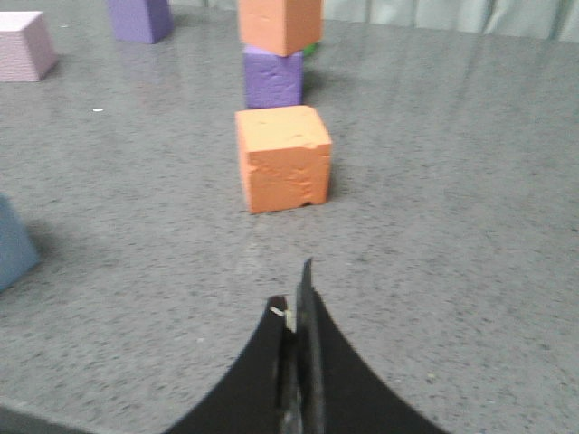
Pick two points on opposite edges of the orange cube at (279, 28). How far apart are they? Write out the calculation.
Actual size ≈ 8.3 cm
Opposite edges: (239, 28), (321, 28)
Size in pixels = 321 - 239 = 82 px
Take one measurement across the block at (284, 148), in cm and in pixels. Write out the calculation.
Actual size ≈ 8.0 cm
Opposite edges: (281, 108), (289, 208)
Size in pixels = √((289 - 281)² + (208 - 108)²) = 100 px
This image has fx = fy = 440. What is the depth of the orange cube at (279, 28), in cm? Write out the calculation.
Distance = focal length × actual size / size in pixels = 440 × 8.3 / 82 = 44.5 cm
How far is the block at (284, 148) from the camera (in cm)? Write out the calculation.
Distance = focal length × actual size / size in pixels = 440 × 8.0 / 100 = 35.2 cm
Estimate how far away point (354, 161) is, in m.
0.409
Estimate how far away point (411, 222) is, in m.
0.347
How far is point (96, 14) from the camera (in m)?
0.699
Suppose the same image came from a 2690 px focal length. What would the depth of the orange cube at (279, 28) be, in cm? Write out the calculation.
Distance = focal length × actual size / size in pixels = 2690 × 8.3 / 82 = 272.3 cm
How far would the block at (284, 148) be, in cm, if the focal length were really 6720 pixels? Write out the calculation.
Distance = focal length × actual size / size in pixels = 6720 × 8.0 / 100 = 537.6 cm
